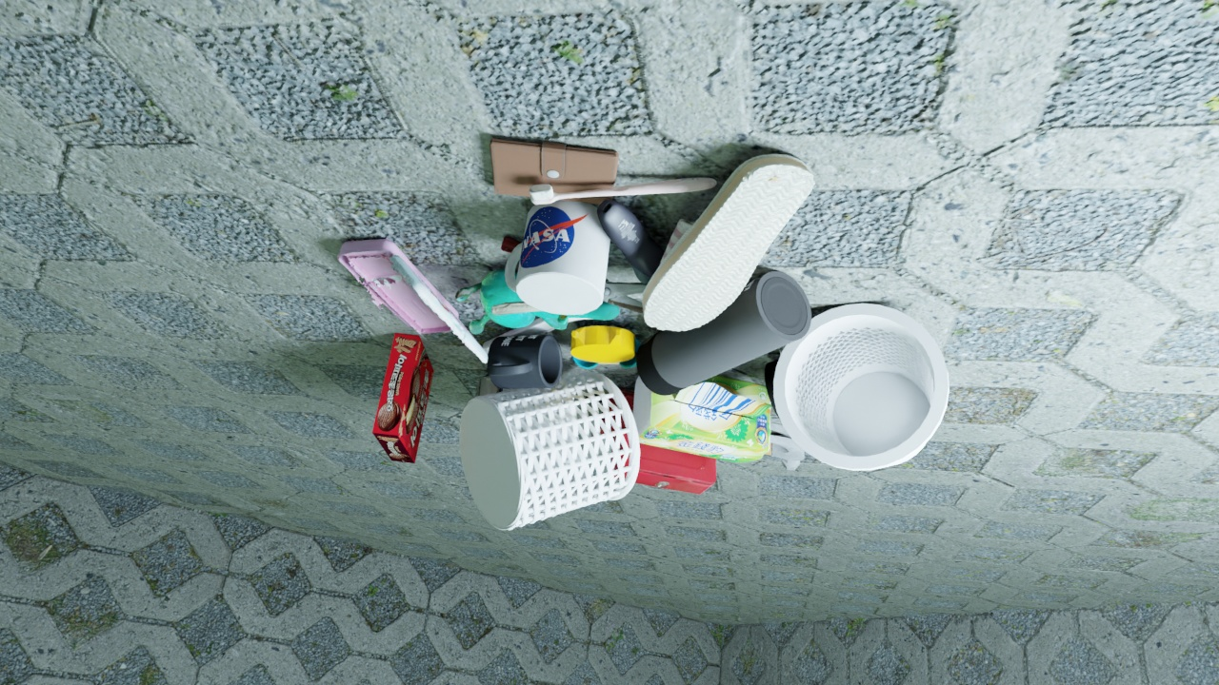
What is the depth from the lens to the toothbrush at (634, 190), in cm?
84.2
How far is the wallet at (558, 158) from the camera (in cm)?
85.1
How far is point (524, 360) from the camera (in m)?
1.121
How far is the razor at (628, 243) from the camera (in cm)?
90.6
